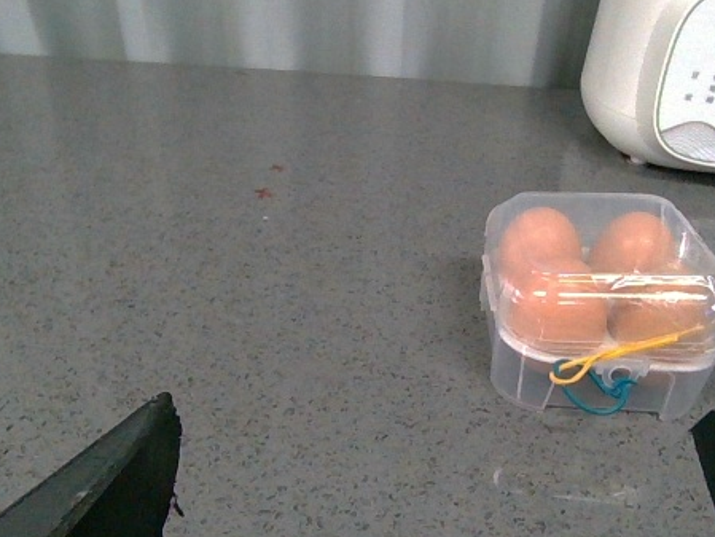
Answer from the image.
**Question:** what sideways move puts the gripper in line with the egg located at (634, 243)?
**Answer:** Right: 10.9 centimetres.

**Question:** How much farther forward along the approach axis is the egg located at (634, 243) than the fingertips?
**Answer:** 18.6 centimetres.

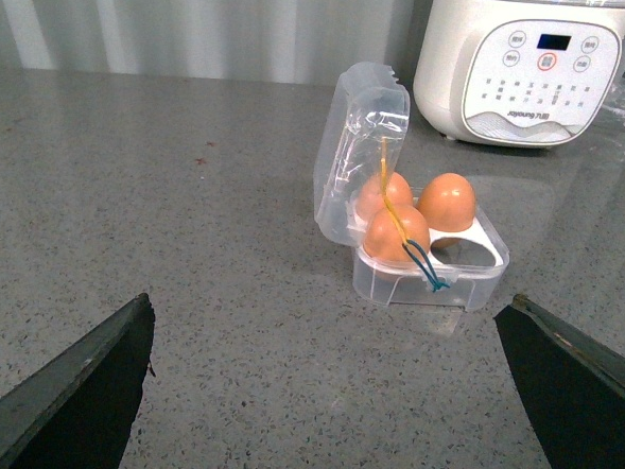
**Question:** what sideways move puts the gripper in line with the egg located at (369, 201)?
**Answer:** Right: 3.8 centimetres.

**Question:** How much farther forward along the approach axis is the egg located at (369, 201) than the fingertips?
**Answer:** 14.0 centimetres.

